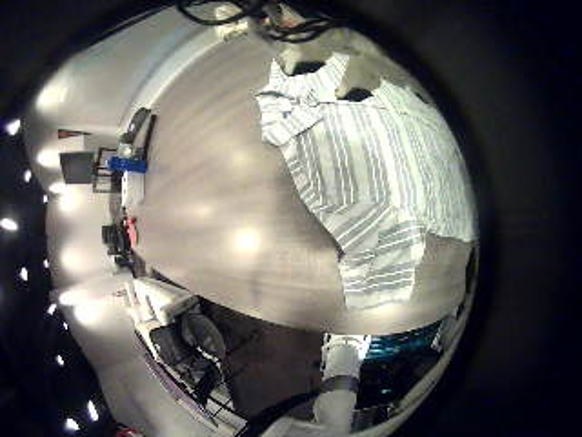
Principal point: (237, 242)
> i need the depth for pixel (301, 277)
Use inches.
Approximately 9.2 in.
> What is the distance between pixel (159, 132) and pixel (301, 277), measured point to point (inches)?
Looks like 34.4 in.
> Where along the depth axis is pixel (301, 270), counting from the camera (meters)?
About 0.233 m from the camera.
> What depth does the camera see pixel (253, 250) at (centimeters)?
It's about 28.7 cm away.
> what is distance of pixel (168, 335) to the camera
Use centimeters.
Roughly 101.6 cm.
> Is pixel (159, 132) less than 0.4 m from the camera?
no
